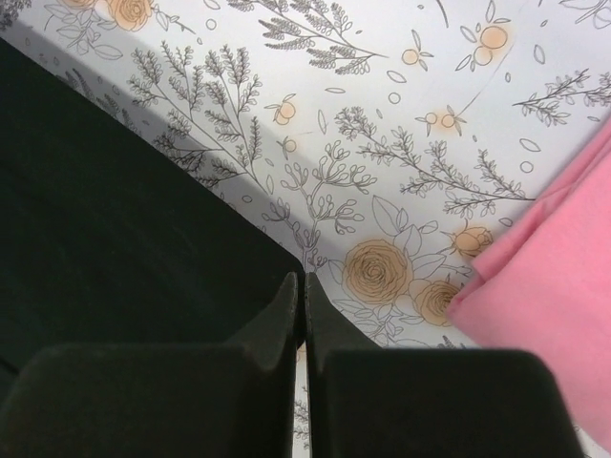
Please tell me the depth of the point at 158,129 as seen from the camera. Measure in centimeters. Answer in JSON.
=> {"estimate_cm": 23.5}
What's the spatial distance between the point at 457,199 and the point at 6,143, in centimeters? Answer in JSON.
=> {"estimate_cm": 26.1}
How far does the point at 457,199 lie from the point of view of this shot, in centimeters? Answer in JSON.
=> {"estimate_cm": 20.6}
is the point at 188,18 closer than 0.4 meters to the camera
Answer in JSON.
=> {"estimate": true}
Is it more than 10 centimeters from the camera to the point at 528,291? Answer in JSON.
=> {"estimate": true}
